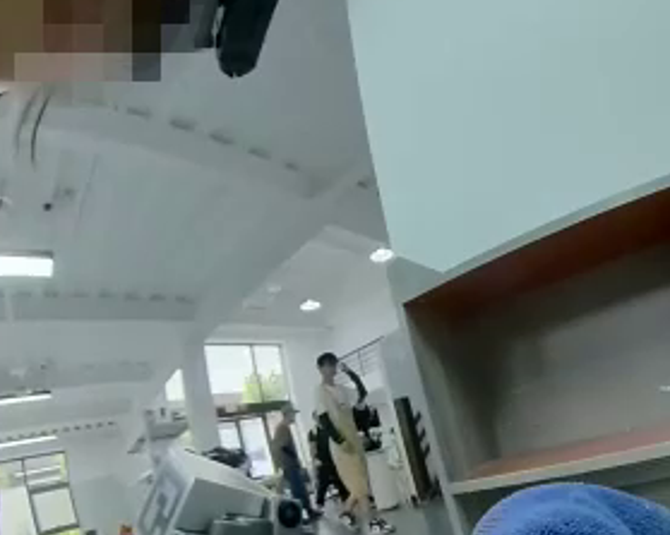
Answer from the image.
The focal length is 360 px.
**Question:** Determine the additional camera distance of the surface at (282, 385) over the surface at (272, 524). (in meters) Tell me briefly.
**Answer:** Around 4.19 metres deeper.

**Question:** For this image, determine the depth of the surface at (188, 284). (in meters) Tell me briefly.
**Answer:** 3.53 metres or so.

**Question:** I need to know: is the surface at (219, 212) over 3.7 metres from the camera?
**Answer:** No

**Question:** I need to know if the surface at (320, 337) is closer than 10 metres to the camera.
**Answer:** Yes

